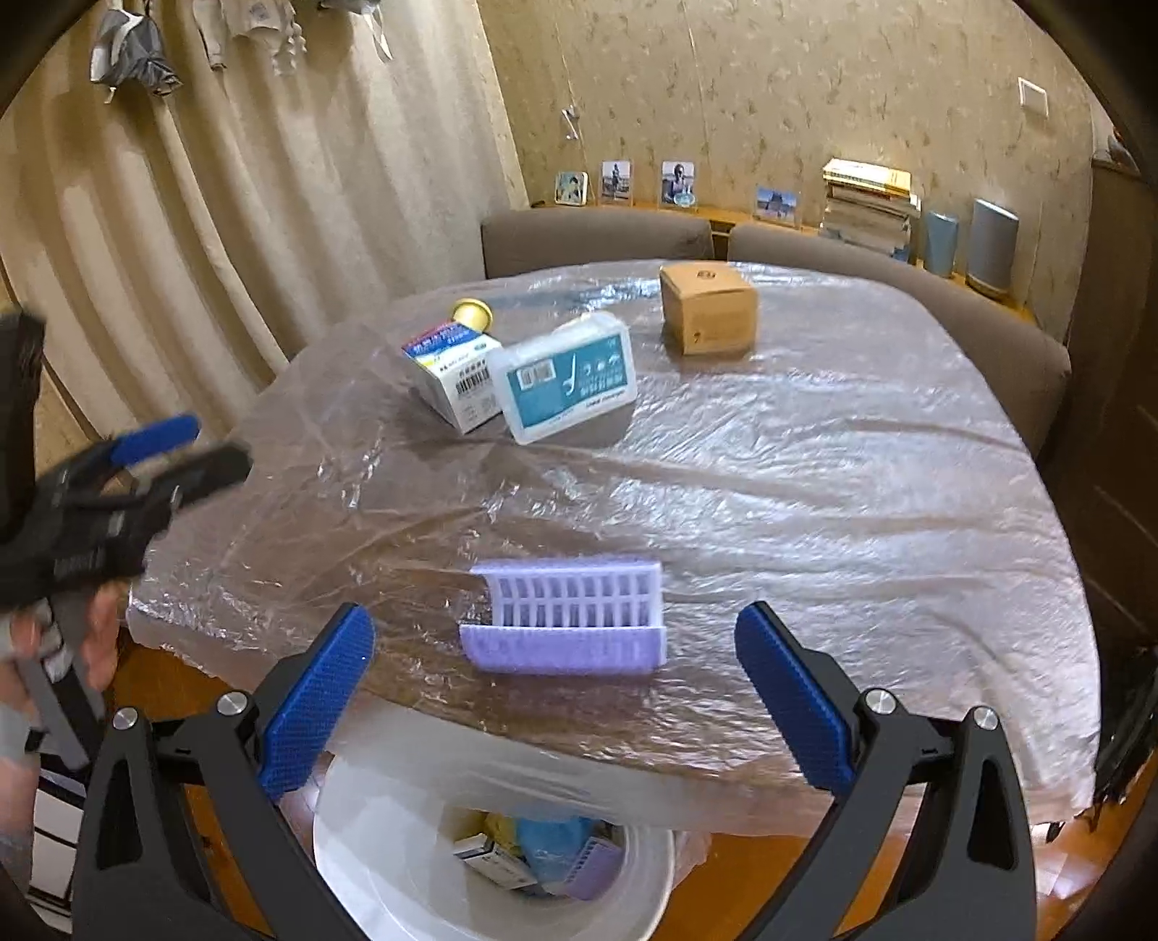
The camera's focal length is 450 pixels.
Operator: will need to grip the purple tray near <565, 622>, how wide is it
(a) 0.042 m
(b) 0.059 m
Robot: a
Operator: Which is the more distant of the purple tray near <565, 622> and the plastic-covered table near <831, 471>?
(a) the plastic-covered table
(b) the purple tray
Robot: a
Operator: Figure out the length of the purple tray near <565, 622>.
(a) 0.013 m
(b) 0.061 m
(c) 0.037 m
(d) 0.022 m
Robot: b
